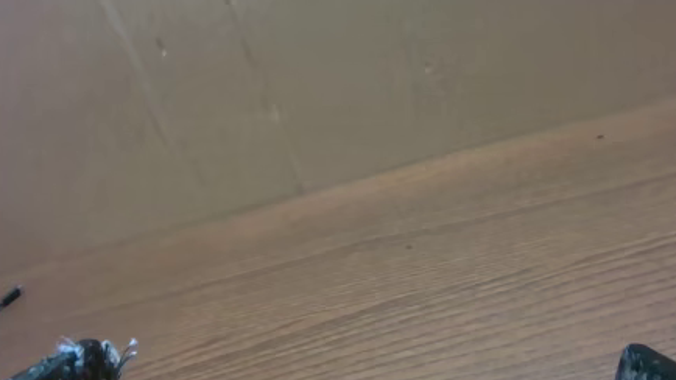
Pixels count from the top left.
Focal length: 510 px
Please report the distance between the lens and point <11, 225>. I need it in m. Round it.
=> 0.74 metres or so.
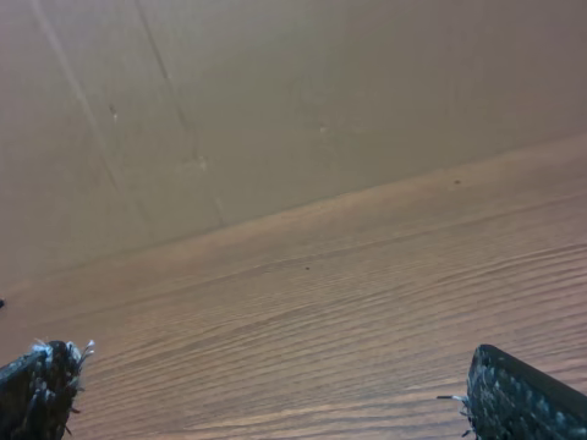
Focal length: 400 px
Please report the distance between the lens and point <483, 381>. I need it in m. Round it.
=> 0.09 metres or so.
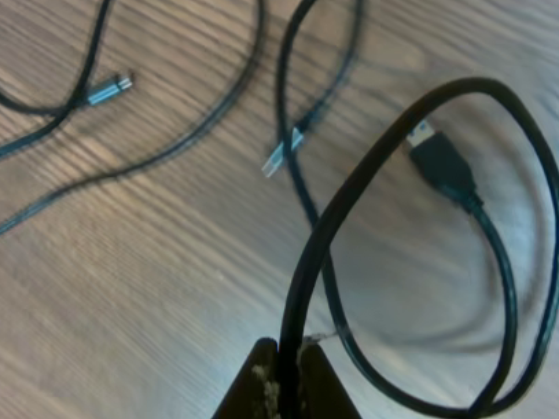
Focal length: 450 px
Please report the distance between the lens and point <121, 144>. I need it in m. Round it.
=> 0.25 metres or so.
